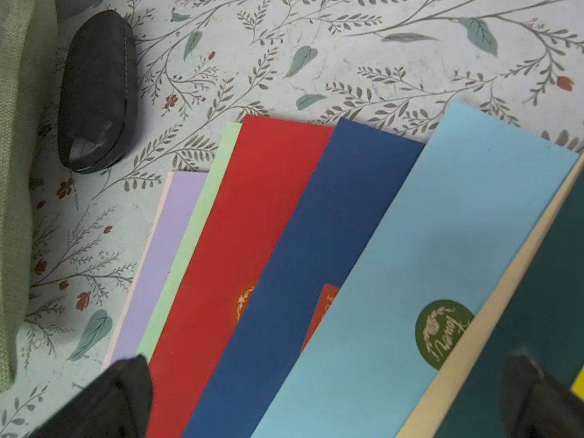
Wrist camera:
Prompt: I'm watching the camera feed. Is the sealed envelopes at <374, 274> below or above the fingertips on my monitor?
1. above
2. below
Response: 1

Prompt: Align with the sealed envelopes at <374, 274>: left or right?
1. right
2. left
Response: 1

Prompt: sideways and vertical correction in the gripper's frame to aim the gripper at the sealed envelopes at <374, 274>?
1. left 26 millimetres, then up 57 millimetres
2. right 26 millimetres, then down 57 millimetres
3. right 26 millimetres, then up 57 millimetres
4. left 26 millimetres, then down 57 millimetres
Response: 2

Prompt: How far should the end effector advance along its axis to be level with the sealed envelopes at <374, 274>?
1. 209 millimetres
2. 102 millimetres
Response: 2

